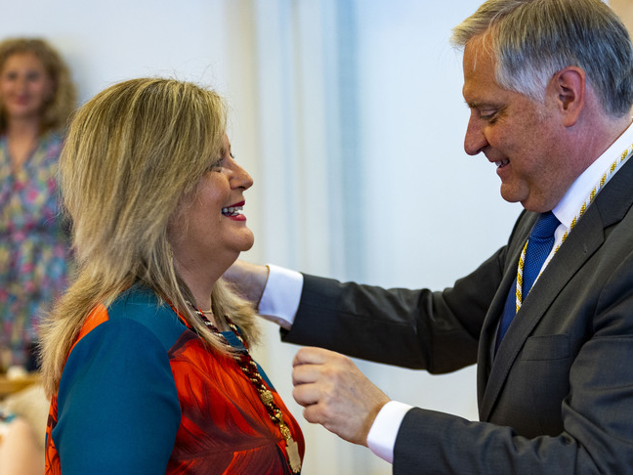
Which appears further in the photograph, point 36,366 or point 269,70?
point 36,366

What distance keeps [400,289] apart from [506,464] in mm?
850

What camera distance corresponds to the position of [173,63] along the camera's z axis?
4134mm

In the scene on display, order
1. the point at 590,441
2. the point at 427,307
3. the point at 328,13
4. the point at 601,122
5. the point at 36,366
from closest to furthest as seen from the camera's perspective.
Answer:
the point at 590,441 → the point at 601,122 → the point at 427,307 → the point at 328,13 → the point at 36,366

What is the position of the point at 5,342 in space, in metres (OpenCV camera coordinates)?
(-1.34, 0.45, 4.48)

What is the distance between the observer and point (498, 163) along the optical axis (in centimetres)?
179

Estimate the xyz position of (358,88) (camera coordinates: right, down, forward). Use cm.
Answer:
(16, -55, 382)

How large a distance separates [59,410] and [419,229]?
8.06 ft

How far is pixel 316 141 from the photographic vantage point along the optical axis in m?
3.69

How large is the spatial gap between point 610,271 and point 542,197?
0.79 feet

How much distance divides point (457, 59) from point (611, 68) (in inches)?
80.4

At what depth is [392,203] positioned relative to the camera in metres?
3.83

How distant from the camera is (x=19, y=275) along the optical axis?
4.47m

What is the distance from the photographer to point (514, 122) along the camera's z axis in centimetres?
168

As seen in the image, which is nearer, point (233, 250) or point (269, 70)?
point (233, 250)

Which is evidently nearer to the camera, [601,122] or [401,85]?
[601,122]

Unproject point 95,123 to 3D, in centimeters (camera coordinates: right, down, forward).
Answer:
(-33, -17, 157)

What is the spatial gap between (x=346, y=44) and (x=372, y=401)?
2400 millimetres

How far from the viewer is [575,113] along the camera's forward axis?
165 centimetres

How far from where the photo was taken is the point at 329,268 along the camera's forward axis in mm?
3687

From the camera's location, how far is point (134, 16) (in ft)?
14.0

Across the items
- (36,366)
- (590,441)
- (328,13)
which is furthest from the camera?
(36,366)

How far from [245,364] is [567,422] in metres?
0.53
